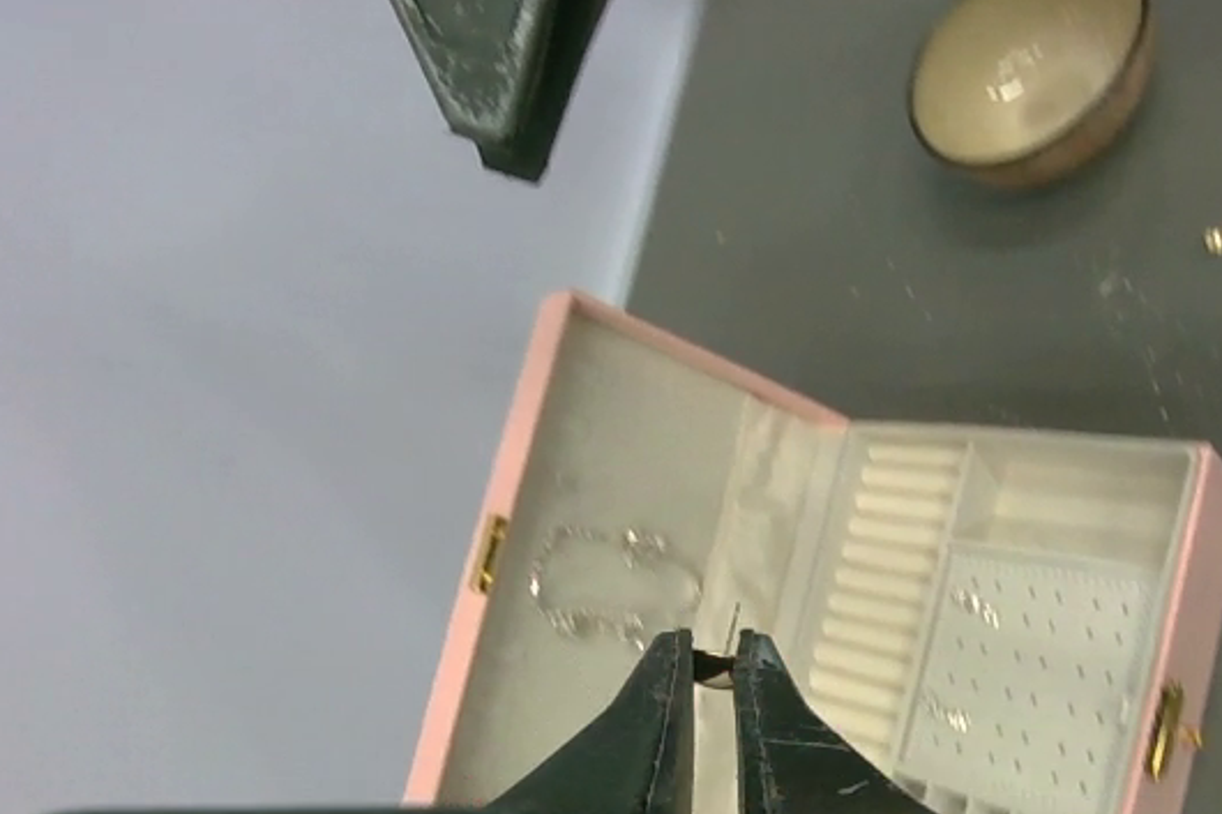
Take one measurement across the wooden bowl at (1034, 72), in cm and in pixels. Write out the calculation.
Physical size ≈ 12.5 cm
Opposite edges: (911, 86), (1144, 86)
Size in pixels = 1144 - 911 = 233 px
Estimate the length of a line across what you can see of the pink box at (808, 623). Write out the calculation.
Physical size ≈ 31.7 cm
Opposite edges: (475, 543), (1199, 718)
Size in pixels = √((1199 - 475)² + (718 - 543)²) = 745 px
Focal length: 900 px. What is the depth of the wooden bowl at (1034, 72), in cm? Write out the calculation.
Depth = focal length · physical size / size in pixels = 900 · 12.5 / 233 = 48.3 cm
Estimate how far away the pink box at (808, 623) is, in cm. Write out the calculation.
Depth = focal length · physical size / size in pixels = 900 · 31.7 / 745 = 38.3 cm
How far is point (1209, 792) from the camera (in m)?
0.395
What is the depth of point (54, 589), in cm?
51.1
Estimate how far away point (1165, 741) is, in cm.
35.2
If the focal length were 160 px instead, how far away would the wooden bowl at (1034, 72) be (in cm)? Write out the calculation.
Depth = focal length · physical size / size in pixels = 160 · 12.5 / 233 = 8.6 cm
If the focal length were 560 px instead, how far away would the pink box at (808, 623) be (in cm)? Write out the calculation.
Depth = focal length · physical size / size in pixels = 560 · 31.7 / 745 = 23.8 cm
